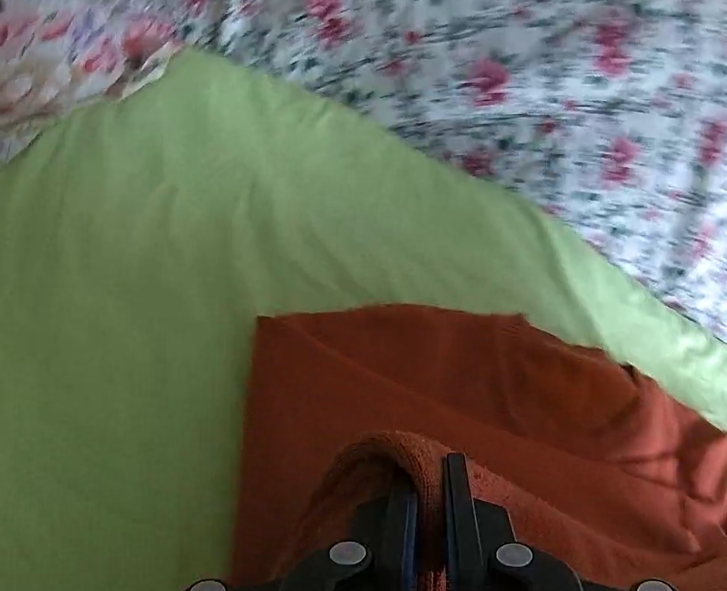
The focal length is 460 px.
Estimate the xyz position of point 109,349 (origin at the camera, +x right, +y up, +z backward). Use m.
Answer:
(-0.137, -0.024, -0.217)

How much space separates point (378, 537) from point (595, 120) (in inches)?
14.34

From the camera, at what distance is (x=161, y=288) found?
25.0 cm

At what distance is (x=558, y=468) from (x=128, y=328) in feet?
0.925

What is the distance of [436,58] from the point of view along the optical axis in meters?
0.323

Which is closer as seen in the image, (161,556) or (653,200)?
(161,556)

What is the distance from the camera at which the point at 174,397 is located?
21.9 centimetres

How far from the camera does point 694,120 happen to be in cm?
29.5

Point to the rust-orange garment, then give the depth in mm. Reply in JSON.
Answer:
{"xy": [514, 391], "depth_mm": 292}

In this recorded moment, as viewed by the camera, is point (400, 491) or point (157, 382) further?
point (157, 382)

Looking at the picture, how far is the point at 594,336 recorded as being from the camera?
1.187 ft

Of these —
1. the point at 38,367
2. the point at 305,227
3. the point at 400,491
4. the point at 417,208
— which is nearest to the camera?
the point at 400,491

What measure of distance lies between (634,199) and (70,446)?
46.6 cm

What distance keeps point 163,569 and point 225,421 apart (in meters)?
0.082

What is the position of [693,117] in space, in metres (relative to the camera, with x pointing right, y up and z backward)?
(0.269, 0.163, -0.294)

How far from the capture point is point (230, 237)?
0.929ft

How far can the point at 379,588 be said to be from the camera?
7.0cm

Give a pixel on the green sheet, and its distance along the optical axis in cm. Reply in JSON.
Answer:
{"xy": [70, 295], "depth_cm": 22.3}

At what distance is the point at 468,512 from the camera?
9.1cm
